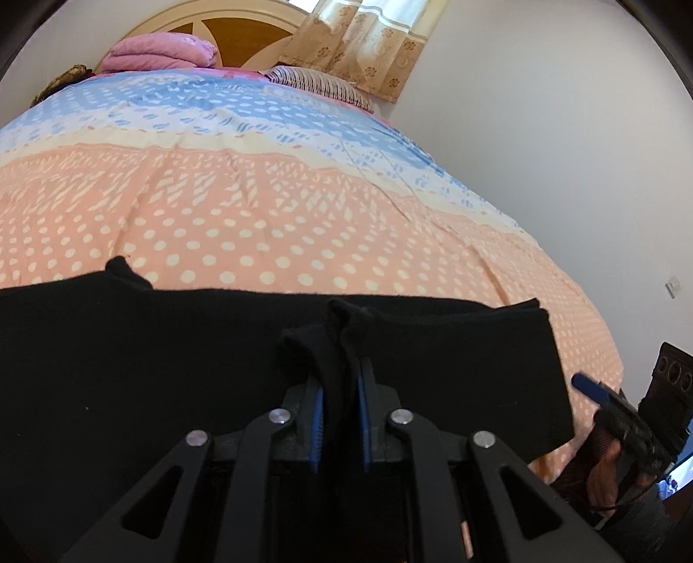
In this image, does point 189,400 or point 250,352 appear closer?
point 189,400

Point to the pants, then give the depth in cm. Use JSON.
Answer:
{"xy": [172, 370], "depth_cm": 9.8}

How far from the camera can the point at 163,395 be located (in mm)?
89

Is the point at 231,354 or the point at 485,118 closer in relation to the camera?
the point at 231,354

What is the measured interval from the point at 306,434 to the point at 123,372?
0.09 metres

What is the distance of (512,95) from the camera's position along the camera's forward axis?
1.23m

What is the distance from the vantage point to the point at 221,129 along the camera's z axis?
0.34 meters

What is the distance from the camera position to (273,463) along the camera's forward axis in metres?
0.06

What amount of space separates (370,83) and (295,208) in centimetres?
179.7

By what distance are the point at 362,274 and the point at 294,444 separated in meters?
0.15

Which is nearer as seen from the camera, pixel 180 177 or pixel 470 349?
pixel 470 349

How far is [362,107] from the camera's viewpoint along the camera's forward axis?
1332 mm

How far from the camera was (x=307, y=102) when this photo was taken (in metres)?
0.81

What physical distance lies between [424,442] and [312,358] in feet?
0.20

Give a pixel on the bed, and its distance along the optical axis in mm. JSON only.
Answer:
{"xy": [260, 207], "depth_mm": 223}

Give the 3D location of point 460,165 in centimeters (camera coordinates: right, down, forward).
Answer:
(78.7, -81.7, 164.9)

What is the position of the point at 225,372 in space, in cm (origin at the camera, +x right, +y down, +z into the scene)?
(-5.4, 4.0, 10.6)

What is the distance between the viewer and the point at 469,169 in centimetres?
158.3

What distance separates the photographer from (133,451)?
0.07 metres

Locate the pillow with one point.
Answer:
(163, 53)
